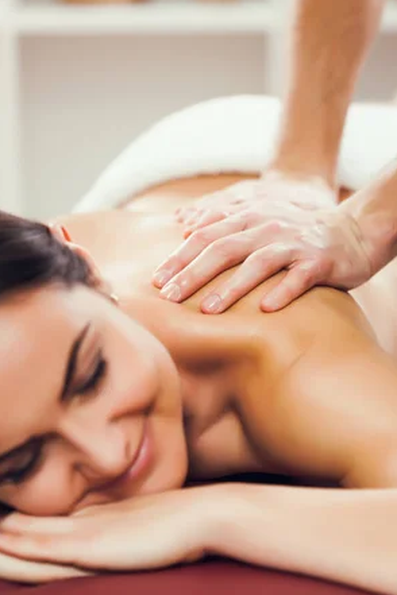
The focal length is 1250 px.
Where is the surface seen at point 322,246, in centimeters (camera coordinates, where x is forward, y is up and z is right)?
(160, 7, 16)

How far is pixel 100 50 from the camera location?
4157mm

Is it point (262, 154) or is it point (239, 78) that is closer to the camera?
point (262, 154)

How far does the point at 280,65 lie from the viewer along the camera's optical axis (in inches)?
148

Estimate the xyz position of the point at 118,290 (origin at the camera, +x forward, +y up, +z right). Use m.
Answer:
(1.61, 0.01, -0.10)

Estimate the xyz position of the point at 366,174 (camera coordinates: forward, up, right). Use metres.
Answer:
(2.19, 0.21, 0.29)

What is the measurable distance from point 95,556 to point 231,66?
3.13 metres

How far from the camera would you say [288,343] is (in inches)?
57.0

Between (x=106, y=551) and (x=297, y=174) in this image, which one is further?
(x=297, y=174)

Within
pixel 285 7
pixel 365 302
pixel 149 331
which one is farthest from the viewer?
pixel 285 7

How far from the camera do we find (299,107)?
2129 mm

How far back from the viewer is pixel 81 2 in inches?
150

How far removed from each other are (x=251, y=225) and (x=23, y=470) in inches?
21.2

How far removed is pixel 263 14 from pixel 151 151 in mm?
1550

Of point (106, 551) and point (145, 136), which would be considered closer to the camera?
point (106, 551)

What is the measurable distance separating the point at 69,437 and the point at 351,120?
1246 mm

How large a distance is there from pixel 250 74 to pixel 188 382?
9.18 ft

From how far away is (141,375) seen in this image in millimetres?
1289

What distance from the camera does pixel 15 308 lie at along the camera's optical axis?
1.22 metres

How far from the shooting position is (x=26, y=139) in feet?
13.7

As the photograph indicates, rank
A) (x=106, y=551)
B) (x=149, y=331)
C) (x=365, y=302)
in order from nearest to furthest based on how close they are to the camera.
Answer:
(x=106, y=551), (x=149, y=331), (x=365, y=302)

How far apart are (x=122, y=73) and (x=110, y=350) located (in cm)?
300

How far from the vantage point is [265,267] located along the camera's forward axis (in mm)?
1542
